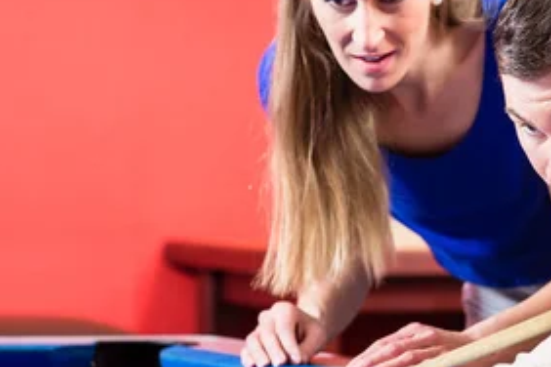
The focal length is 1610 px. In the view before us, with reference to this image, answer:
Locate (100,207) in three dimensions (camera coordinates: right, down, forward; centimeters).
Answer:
(-49, 7, 451)

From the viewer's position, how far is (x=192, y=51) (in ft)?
15.0

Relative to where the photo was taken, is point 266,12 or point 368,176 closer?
point 368,176

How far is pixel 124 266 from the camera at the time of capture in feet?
14.8

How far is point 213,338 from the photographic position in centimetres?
294

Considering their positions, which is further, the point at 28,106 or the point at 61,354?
the point at 28,106

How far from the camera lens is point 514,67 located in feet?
6.38

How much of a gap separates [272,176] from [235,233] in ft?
6.11

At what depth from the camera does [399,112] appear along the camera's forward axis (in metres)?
2.66

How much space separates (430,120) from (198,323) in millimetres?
1916

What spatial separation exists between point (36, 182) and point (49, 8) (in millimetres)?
486

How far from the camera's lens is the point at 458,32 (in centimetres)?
260

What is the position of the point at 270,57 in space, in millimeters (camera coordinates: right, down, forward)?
(-8, -216, 2752)

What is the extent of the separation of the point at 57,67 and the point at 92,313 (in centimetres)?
69

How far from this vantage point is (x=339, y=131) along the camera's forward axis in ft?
8.62

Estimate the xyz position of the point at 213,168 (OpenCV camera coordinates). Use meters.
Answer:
(-0.17, -0.04, 4.59)

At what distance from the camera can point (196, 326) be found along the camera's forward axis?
14.6 feet

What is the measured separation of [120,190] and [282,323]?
2.07 meters

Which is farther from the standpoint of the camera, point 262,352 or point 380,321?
point 380,321

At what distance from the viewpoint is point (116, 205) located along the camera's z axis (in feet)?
14.8

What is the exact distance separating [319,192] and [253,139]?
77.5 inches
